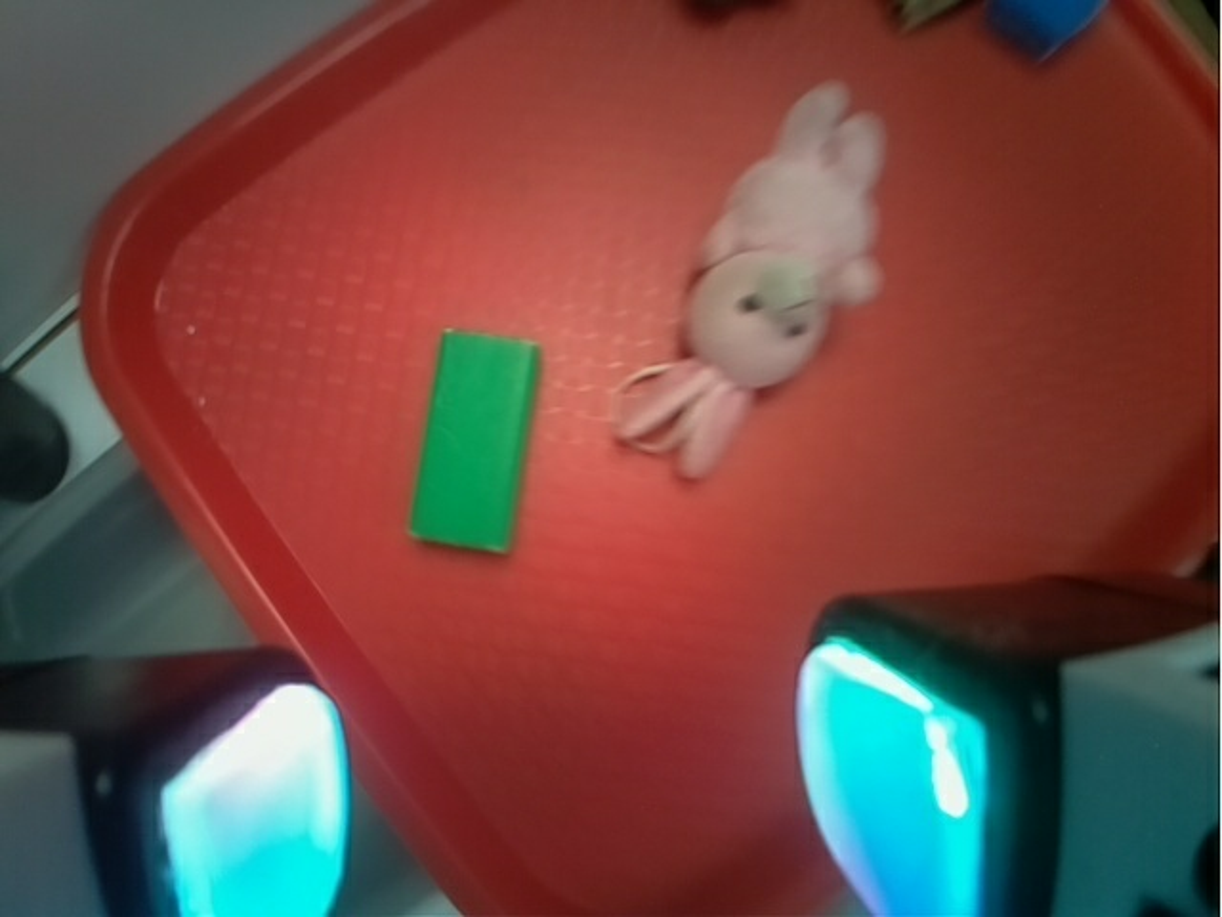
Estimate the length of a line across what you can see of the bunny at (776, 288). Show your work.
Real size ≈ 3.9 cm
Edges: (703, 246), (828, 318)
Apparent size = √((828 - 703)² + (318 - 246)²) = 144 px
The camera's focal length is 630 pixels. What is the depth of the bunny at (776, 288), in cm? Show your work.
Distance from the camera = focal length × real size / apparent size = 630 × 3.9 / 144 = 17.1 cm
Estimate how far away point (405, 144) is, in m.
0.20
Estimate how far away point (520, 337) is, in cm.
19.7
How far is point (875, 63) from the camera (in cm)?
20.4
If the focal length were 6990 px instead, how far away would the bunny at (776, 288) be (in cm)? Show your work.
Distance from the camera = focal length × real size / apparent size = 6990 × 3.9 / 144 = 189.3 cm
